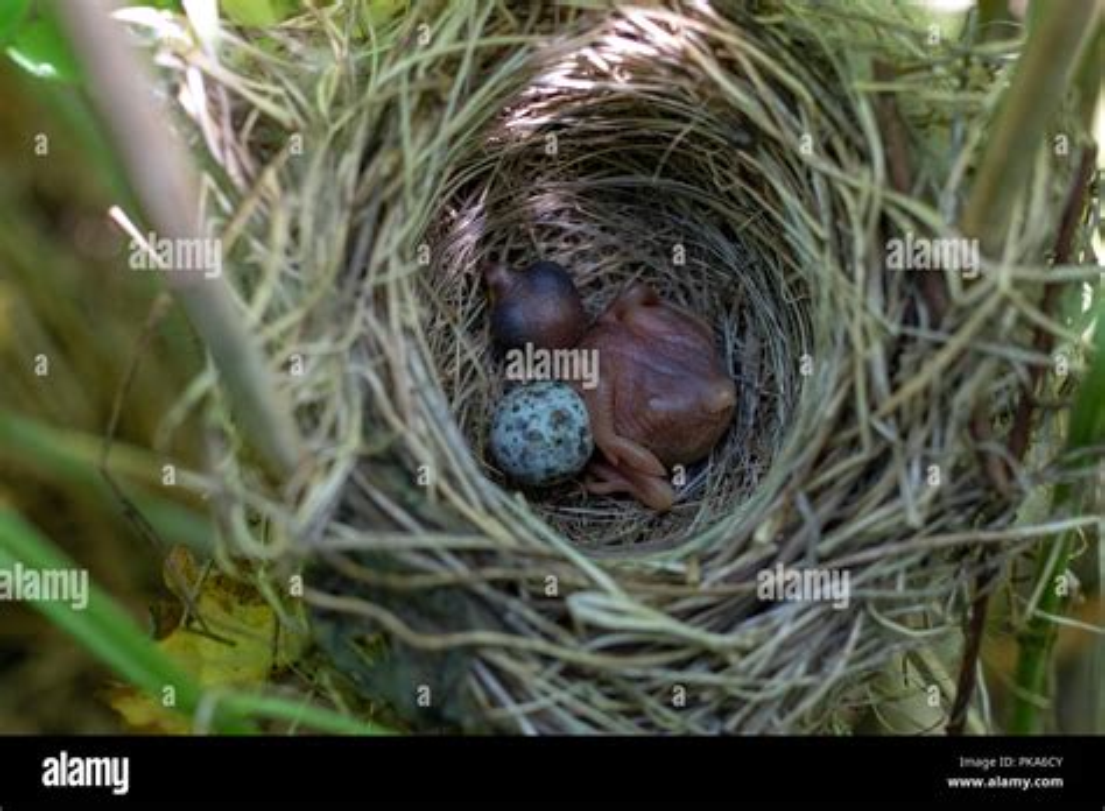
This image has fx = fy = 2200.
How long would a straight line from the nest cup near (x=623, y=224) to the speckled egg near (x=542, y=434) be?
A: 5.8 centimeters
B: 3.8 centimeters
B
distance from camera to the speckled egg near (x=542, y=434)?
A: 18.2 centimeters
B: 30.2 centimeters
B
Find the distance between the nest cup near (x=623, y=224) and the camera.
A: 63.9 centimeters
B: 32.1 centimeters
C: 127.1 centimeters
B
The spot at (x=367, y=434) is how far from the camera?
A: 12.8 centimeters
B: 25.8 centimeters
B
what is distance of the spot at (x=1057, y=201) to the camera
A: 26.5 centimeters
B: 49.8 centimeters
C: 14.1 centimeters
A
